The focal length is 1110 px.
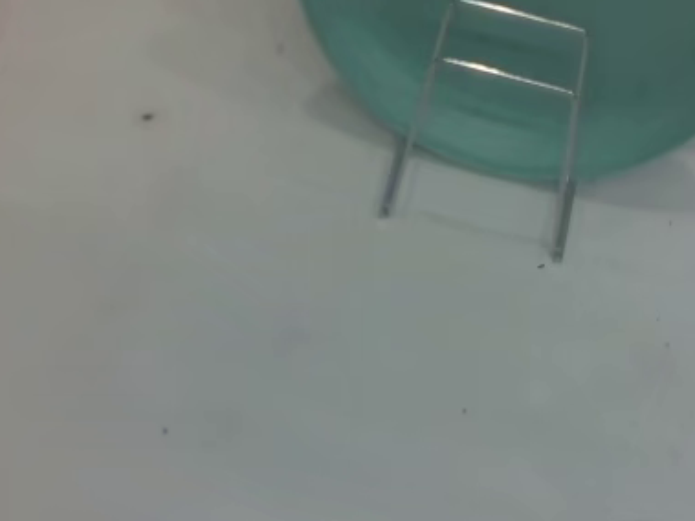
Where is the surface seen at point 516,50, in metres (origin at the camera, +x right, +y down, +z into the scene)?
(0.079, -0.098, 0.530)

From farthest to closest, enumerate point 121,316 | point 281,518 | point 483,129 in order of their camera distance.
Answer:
point 483,129
point 121,316
point 281,518

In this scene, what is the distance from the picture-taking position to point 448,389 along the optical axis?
47.8cm

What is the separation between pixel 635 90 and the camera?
517mm

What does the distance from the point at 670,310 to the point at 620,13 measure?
135 millimetres

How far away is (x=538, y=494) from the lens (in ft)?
1.482

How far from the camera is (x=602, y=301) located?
507mm

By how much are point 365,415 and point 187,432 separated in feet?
0.245

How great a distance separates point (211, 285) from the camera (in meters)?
0.505

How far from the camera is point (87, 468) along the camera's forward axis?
452 millimetres

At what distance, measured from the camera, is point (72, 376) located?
47.6 centimetres

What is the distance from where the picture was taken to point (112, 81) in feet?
1.877

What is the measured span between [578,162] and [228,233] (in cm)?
16.9

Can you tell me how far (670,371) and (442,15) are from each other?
19.4cm

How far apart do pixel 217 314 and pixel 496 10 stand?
189 mm

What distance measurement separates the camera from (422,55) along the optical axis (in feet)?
1.773

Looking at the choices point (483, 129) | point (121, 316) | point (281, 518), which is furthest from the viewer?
point (483, 129)

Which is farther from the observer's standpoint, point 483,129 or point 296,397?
point 483,129

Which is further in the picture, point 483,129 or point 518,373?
point 483,129

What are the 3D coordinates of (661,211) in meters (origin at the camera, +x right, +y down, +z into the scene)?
(0.151, -0.023, 0.538)

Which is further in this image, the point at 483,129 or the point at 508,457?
the point at 483,129

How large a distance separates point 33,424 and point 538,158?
26.1cm

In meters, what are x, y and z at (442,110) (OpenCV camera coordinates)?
(0.046, -0.073, 0.546)
